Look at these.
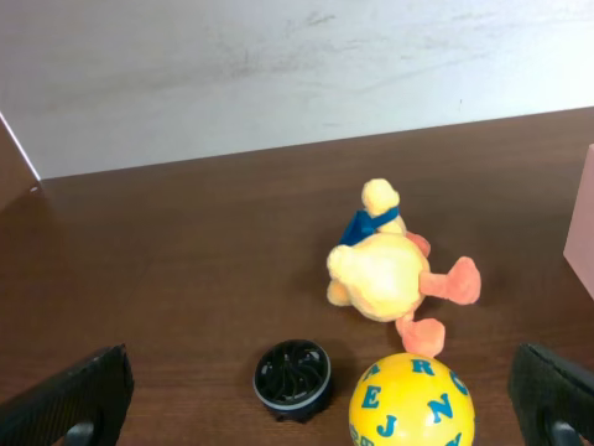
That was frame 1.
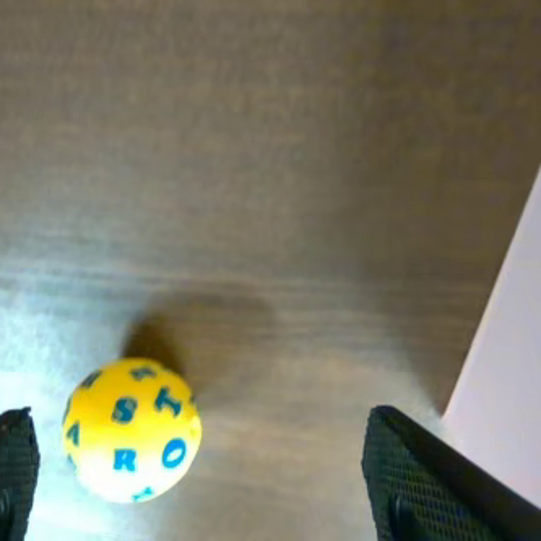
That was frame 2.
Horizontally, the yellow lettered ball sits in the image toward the left.
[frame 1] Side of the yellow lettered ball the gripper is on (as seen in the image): left
